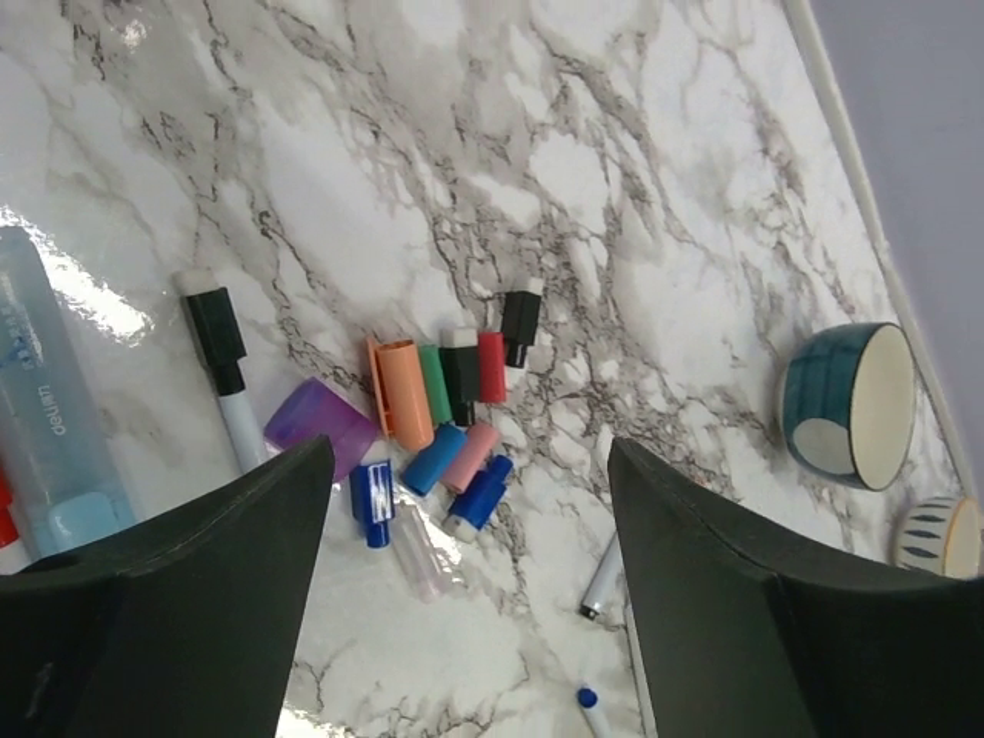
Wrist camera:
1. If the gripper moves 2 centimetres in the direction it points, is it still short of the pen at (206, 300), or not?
Yep
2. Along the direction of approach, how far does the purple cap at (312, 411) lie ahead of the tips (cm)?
Close to 4.1 centimetres.
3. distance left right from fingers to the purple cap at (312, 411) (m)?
My estimate is 0.056 metres to the left.
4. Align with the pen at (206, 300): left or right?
I'm going with left.
